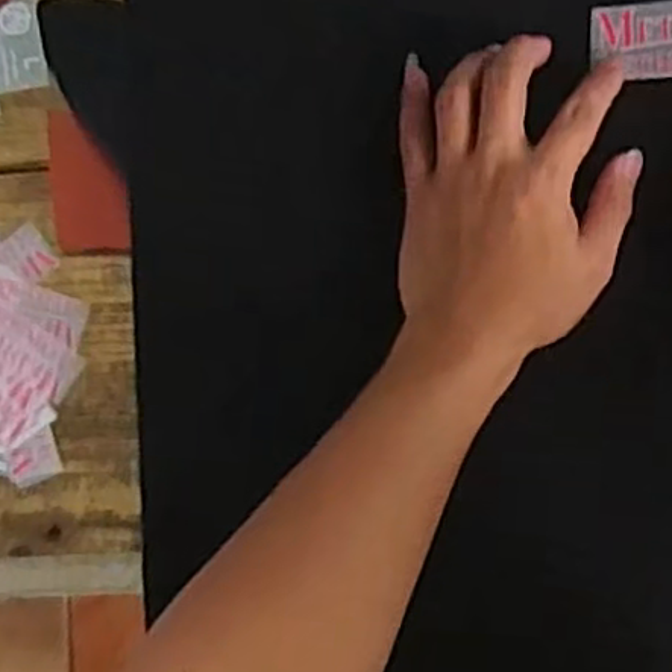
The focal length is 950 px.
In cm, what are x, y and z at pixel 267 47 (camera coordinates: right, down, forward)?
(-3.7, -16.7, 57.6)

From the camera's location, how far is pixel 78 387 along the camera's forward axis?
68.6cm

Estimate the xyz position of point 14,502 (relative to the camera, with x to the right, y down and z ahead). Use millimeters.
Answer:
(-220, 118, 694)

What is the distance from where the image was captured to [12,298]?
701 mm

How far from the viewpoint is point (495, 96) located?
0.448 m

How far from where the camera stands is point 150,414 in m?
0.533

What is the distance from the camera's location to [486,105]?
0.450 meters

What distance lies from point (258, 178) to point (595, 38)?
211mm

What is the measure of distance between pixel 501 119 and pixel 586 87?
46 mm

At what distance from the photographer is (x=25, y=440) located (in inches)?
27.19

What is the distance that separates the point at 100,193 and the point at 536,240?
354 millimetres

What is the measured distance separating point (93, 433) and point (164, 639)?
347 mm

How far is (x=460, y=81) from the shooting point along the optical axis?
0.456m

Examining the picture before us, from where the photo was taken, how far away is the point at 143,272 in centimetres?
53.8

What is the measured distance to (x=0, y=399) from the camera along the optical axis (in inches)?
27.17

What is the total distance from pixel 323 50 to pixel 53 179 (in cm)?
21.2

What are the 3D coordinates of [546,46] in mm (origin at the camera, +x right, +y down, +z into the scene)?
(106, -144, 471)
